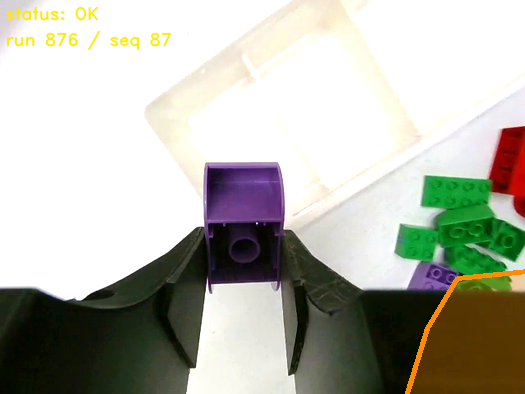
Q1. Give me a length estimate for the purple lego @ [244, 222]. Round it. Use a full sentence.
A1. The true length of the purple lego @ [244, 222], not its pixel size, is 2in.

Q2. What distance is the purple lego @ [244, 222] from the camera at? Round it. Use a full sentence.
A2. From the lens, the purple lego @ [244, 222] is about 5in away.

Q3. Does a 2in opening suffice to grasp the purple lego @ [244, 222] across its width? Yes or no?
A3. yes

